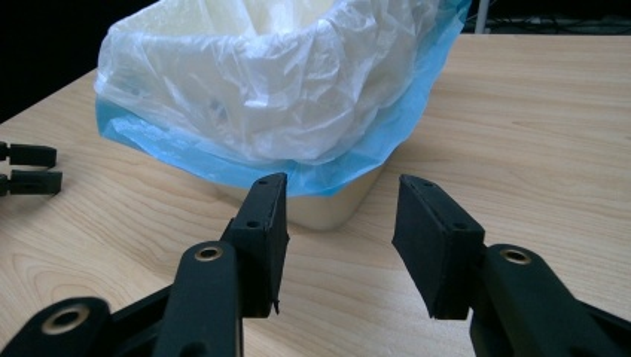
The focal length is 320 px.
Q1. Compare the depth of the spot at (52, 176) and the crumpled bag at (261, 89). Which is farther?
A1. spot at (52, 176)

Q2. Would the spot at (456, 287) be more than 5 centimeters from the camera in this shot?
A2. yes

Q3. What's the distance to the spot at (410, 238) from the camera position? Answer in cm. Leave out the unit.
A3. 9.2

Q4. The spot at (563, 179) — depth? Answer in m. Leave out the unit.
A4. 0.228

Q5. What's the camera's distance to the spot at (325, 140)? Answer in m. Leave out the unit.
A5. 0.140

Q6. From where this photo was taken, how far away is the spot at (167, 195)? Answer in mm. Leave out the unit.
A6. 300

